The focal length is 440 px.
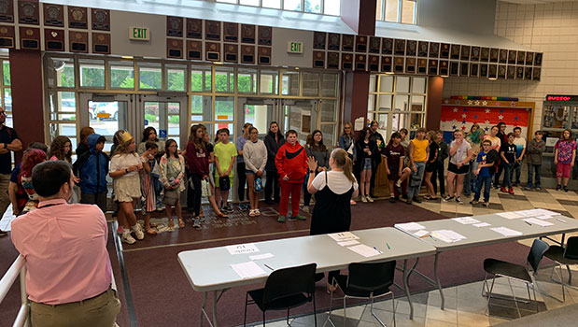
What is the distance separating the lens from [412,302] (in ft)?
16.4

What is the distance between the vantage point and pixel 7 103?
1017 cm

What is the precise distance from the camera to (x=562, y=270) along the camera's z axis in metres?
6.14

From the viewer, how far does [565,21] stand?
12227 mm

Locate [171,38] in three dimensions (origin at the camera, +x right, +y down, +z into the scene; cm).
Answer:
(-214, -226, 806)

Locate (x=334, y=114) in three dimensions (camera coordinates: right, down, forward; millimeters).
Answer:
(1066, -1142, 10336)

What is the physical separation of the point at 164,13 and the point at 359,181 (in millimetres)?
5260

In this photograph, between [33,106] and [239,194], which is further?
[239,194]

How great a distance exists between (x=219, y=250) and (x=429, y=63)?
331 inches

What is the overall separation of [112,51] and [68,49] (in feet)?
2.24

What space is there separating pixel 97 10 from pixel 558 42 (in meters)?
11.7

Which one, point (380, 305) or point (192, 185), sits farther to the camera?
point (192, 185)

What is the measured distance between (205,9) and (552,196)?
30.7 feet

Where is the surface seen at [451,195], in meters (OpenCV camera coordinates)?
(3.73, 0.74, 10.18)

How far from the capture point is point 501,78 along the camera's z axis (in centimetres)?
1189

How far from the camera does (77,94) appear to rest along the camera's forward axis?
7.86 m

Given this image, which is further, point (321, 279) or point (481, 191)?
point (481, 191)

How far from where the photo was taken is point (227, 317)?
4.52 m

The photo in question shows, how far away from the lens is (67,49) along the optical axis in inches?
293

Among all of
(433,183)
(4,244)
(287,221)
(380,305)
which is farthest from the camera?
(433,183)

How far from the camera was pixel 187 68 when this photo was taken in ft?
28.3

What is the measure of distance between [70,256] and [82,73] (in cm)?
632

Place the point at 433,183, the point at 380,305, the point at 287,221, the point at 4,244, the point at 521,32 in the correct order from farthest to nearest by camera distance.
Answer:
the point at 521,32 → the point at 433,183 → the point at 287,221 → the point at 4,244 → the point at 380,305
